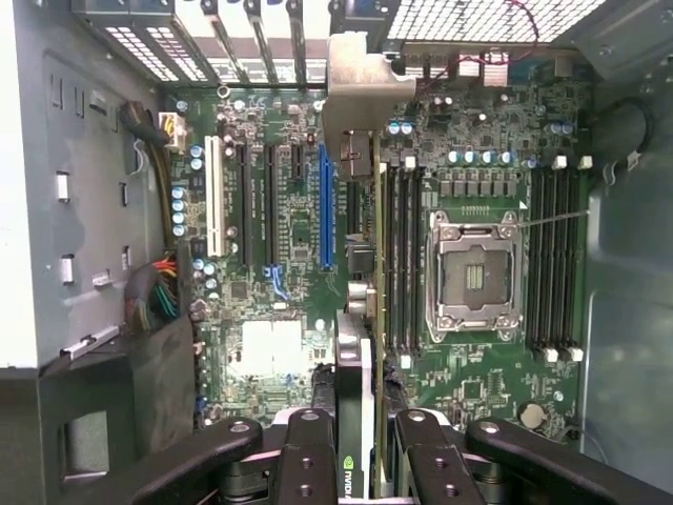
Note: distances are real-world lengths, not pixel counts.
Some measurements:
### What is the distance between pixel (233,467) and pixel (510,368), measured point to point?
11.6in

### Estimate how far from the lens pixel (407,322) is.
12.7in

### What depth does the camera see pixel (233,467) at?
3.6in

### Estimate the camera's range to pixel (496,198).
12.6in

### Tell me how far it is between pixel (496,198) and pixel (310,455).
11.0in

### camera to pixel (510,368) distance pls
13.1in

